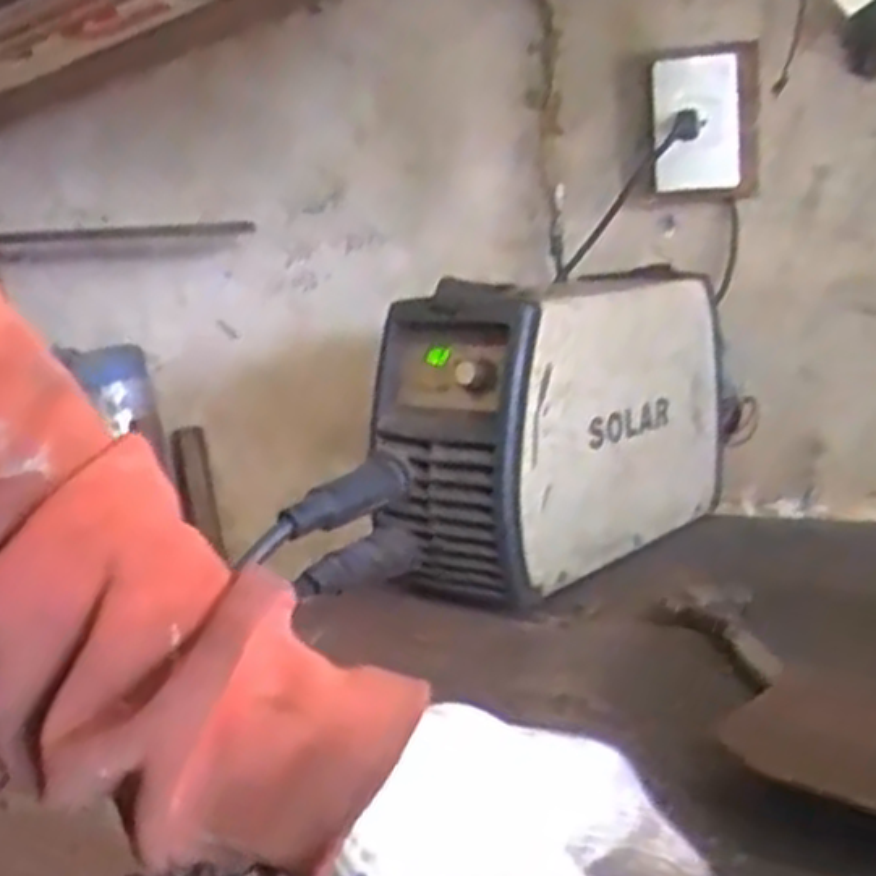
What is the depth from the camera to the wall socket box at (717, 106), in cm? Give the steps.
Edges: (704, 47), (704, 199)
Real size parallel to the image plane ≈ 13.3 cm
Size in pixels = 199 - 47 = 152 px
Focal length ≈ 1140 px
Depth = focal length · real size / size in pixels = 1140 · 13.3 / 152 = 99.8 cm
